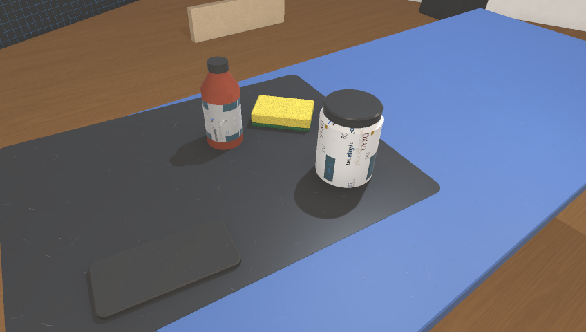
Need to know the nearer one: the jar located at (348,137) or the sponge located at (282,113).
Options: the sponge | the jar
the jar
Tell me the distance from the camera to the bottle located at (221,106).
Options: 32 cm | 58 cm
58 cm
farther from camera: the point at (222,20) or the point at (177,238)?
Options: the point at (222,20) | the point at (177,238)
the point at (222,20)
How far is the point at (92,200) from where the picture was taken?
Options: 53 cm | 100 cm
53 cm
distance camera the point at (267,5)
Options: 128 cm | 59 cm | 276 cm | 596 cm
276 cm
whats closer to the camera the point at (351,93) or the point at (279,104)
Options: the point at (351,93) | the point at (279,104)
the point at (351,93)
